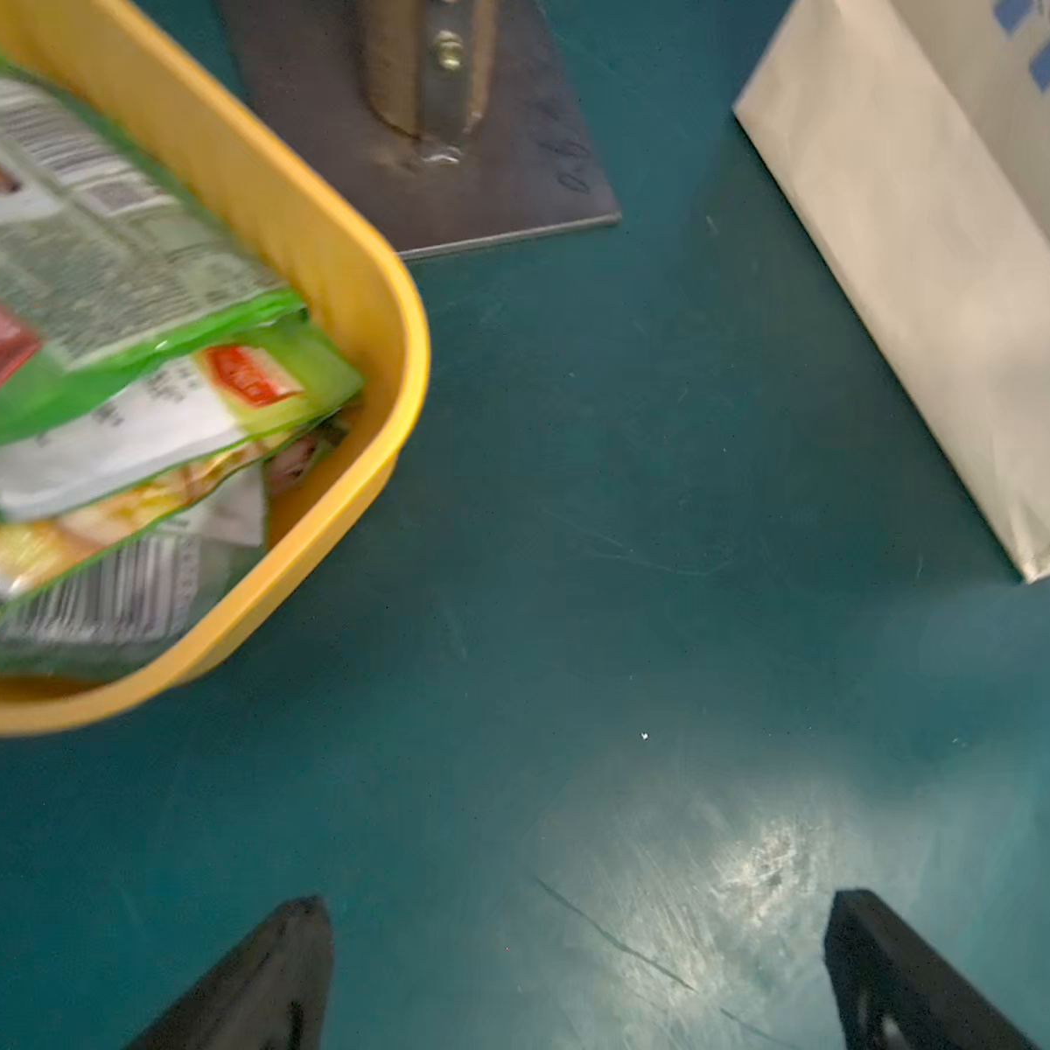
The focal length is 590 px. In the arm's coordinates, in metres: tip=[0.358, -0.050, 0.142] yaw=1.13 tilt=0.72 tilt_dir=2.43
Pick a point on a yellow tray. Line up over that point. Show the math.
Yellow tray: pixel (95, 45)
Going straight down, the gripper lands at: (502, 781)
Gap right in the picture: about -0.136 m
Gap up in the picture: about 0.210 m
Picture right, in the arm's axes = (cos(yaw), sin(yaw)) = (cos(1.13), sin(1.13)) = (0.427, 0.904)
Picture up, in the arm's axes = (-sin(yaw), cos(yaw)) = (-0.904, 0.427)
Move = gap right * picture right + gap up * picture up = -0.136 * (0.427, 0.904) + 0.210 * (-0.904, 0.427) = (-0.248, -0.033) m
Target = tip + move = (0.358, -0.050) + (-0.248, -0.033) = (0.110, -0.083) m
Length of the move = sqrt((-0.248)^2 + (-0.033)^2) = 0.250 m
Lined up to begin with (within 0.02 m)? 0.250 >= 0.02, so no
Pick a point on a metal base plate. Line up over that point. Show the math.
Metal base plate: pixel (527, 184)
Going straight down, the gripper lands at: (502, 781)
Gap right in the picture: about 0.002 m
Gap up in the picture: about 0.235 m
Picture right, in the arm's axes = (cos(yaw), sin(yaw)) = (cos(1.13), sin(1.13)) = (0.427, 0.904)
Picture up, in the arm's axes = (-sin(yaw), cos(yaw)) = (-0.904, 0.427)
Move = gap right * picture right + gap up * picture up = 0.002 * (0.427, 0.904) + 0.235 * (-0.904, 0.427) = (-0.212, 0.102) m
Target = tip + move = (0.358, -0.050) + (-0.212, 0.102) = (0.146, 0.052) m
Length of the move = sqrt((-0.212)^2 + 0.102^2) = 0.235 m
Lined up to begin with (within 0.02 m)? 0.235 >= 0.02, so no
